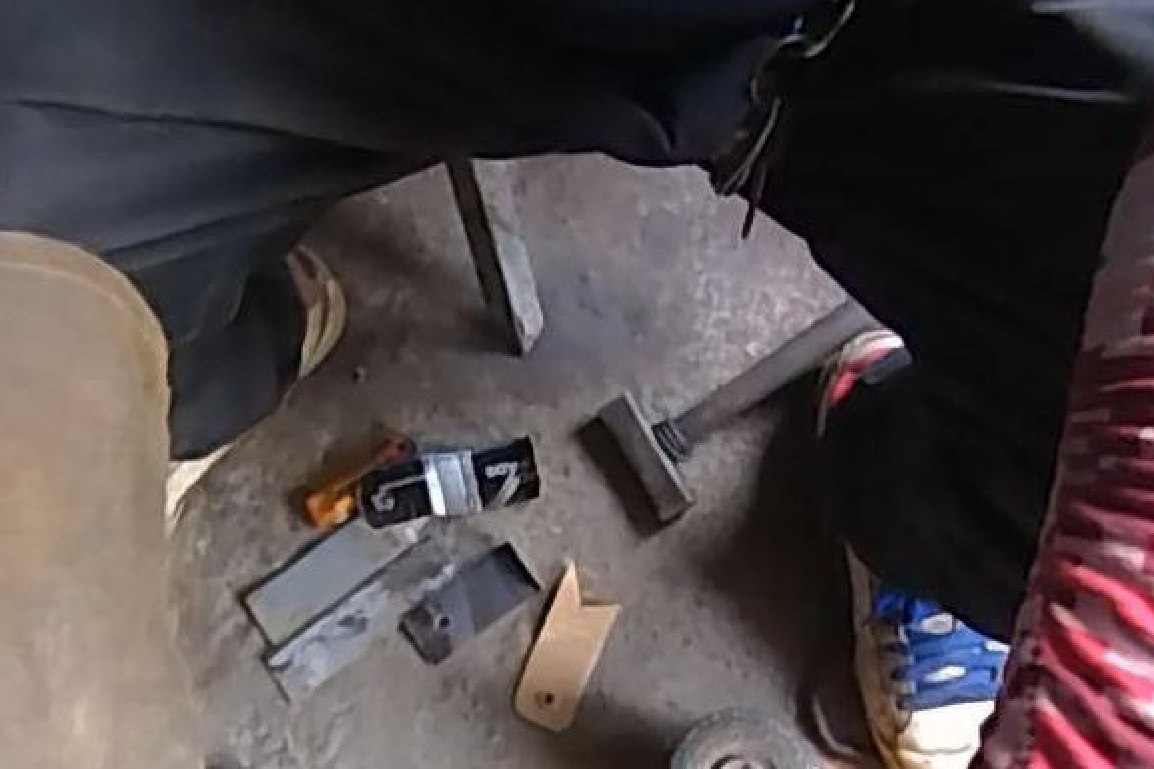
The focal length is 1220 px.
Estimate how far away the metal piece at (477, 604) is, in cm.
76.1
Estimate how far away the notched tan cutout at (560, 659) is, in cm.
75.5
